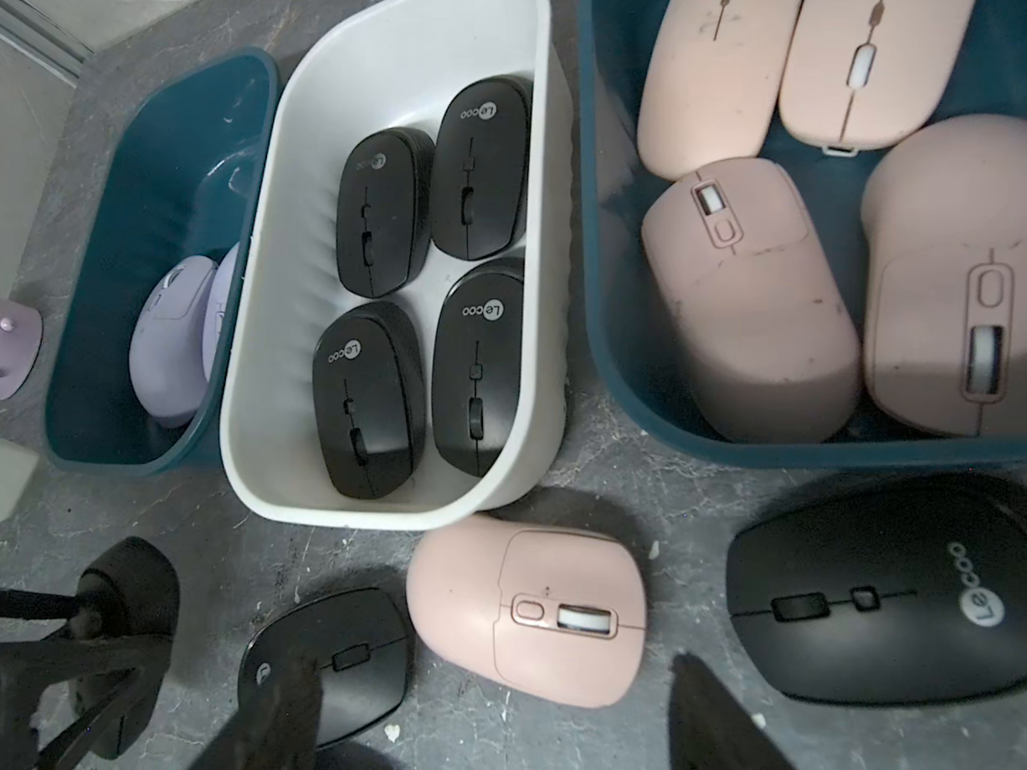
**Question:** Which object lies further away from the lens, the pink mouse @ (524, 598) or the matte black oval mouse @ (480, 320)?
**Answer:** matte black oval mouse

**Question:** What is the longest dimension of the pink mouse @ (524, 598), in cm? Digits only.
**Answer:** 9.9

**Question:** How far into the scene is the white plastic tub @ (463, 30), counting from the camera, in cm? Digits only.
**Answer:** 29.0

